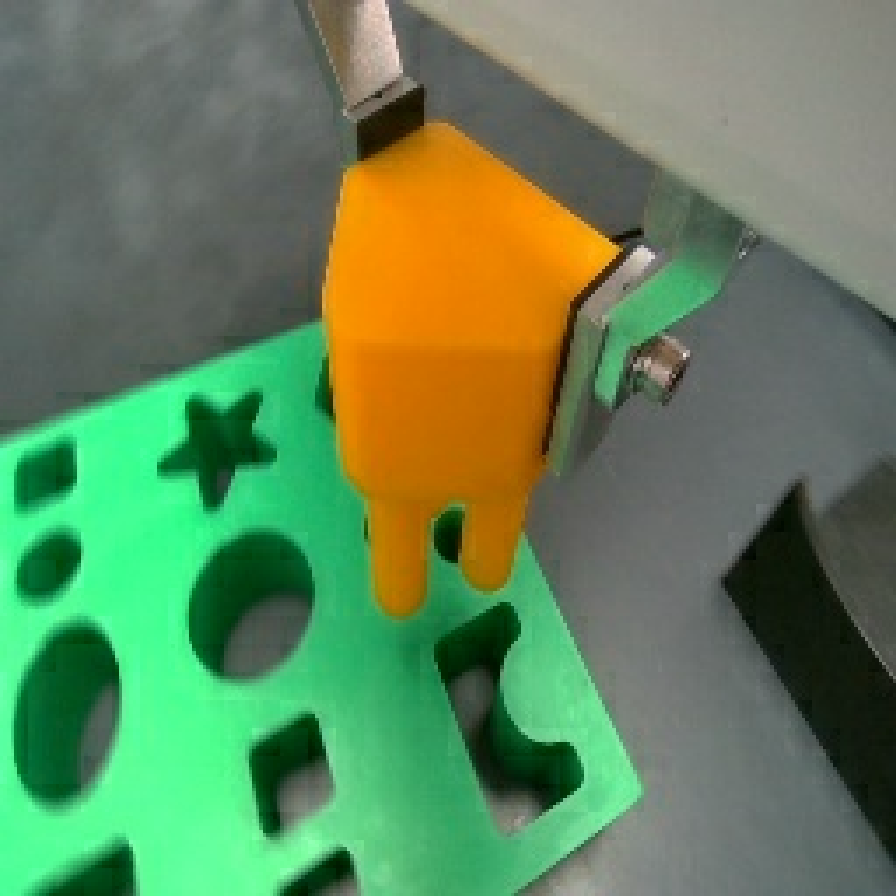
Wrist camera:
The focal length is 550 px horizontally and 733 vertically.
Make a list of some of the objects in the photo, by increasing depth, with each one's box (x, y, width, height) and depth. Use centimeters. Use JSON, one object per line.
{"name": "green shape sorting board", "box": [0, 326, 640, 570], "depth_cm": 21.6}
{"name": "black plastic part", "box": [724, 486, 172, 372], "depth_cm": 24.7}

